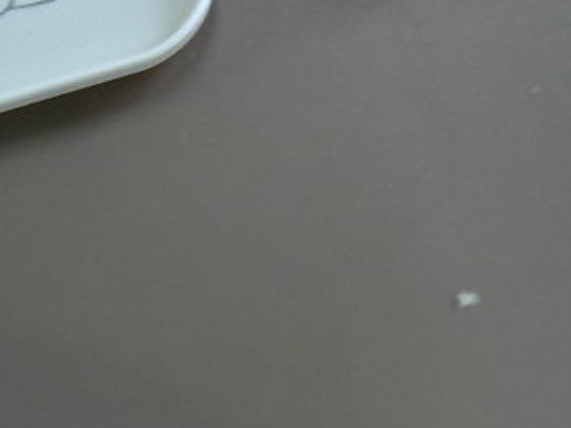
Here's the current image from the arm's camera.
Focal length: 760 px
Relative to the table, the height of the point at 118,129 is 0.000 m.
